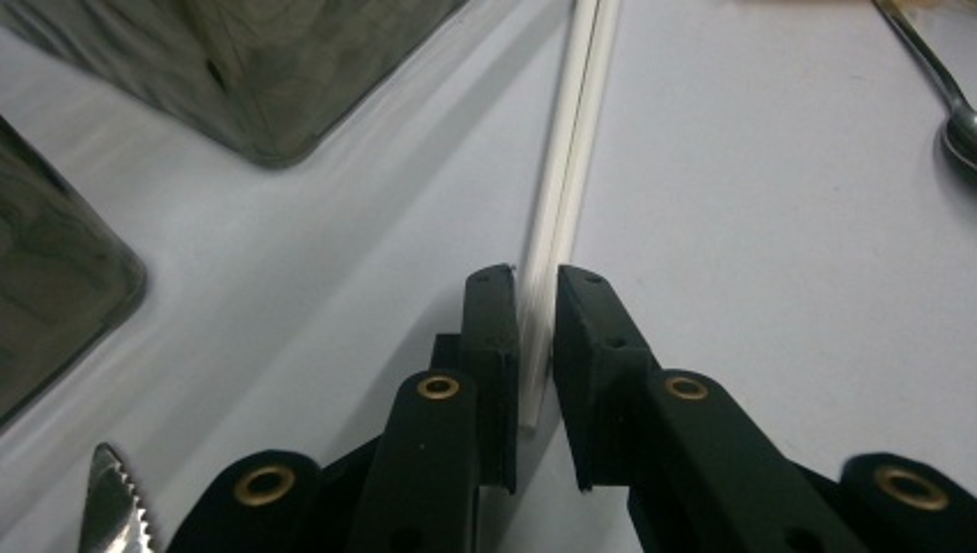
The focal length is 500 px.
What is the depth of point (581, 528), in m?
0.096
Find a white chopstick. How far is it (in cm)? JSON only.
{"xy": [579, 70], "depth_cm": 15.7}
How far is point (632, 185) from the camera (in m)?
0.138
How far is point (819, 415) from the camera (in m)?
0.111
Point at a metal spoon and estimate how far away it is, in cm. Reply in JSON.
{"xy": [950, 91], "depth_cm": 16.8}
